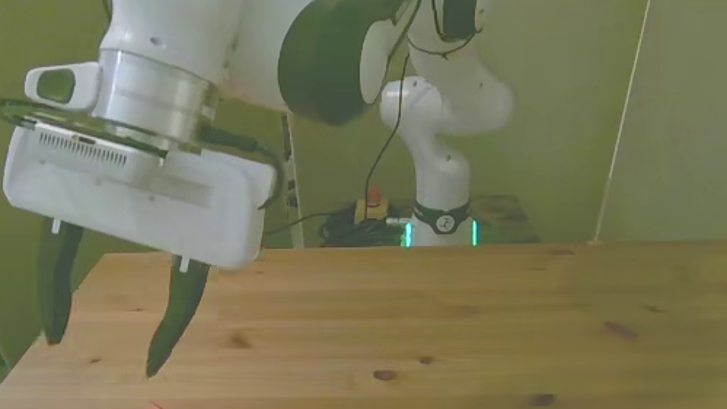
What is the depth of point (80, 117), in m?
0.397
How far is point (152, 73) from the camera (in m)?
0.372
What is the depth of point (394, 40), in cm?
49.8
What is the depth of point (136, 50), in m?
0.383
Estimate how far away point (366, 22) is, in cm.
42.0
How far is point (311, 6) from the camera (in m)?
0.418
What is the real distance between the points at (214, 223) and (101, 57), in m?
0.132
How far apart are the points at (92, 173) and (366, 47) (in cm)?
22.2
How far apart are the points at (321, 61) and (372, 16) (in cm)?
5.7
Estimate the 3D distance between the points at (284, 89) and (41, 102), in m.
0.175
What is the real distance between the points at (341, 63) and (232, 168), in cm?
11.4
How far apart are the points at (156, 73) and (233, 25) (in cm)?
7.2
